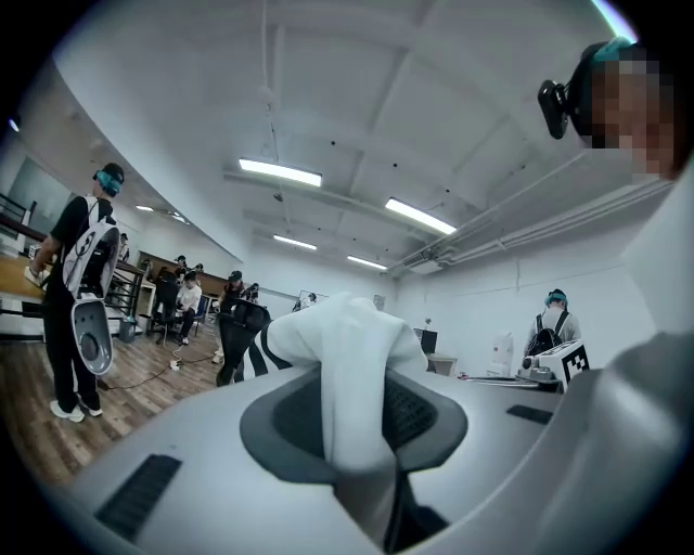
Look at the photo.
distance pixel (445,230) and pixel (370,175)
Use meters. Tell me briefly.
The actual distance between pixel (445,230) and pixel (370,175) is close to 1.704 m.
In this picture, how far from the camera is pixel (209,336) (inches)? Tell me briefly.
The estimated depth of pixel (209,336) from the camera is 116.2 in.
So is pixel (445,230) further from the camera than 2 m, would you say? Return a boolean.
true
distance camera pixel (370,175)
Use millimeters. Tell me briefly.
Pixel (370,175) has a depth from the camera of 2793 mm.
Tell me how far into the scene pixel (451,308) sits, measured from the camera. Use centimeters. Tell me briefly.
Pixel (451,308) has a depth from the camera of 363.5 cm.
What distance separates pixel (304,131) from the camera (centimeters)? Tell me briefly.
Pixel (304,131) sits 211.7 cm from the camera.
